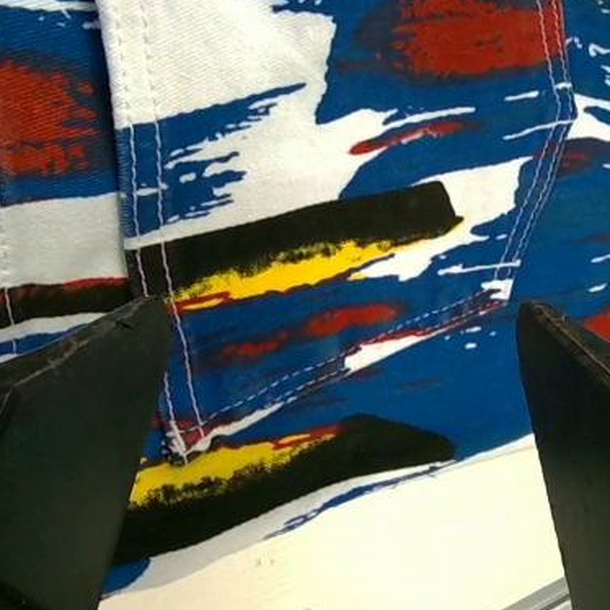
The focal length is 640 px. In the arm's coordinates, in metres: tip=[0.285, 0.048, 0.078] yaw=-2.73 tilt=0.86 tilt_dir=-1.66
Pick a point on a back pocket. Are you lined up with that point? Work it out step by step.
Back pocket: pixel (344, 92)
Spot straight below the gripper: (270, 278)
Gap right in the image ≈ 0.021 m
Gap up in the image ≈ 0.054 m
Image right, in the arm's axes = (cos(yaw), sin(yaw)) = (cos(-2.73), sin(-2.73)) = (-0.916, -0.400)
Image up, in the arm's axes = (-sin(yaw), cos(yaw)) = (0.400, -0.916)
Move = gap right × image right + gap up × image up = 0.021 × (-0.916, -0.400) + 0.054 × (0.400, -0.916) = (0.002, -0.058) m
New position = tip + move = (0.285, 0.048) + (0.002, -0.058) = (0.287, -0.010) m
Length of the move = √(0.002² + (-0.058)²) = 0.058 m
Lined up (within 0.02 m)? 0.058 ≥ 0.02, so no
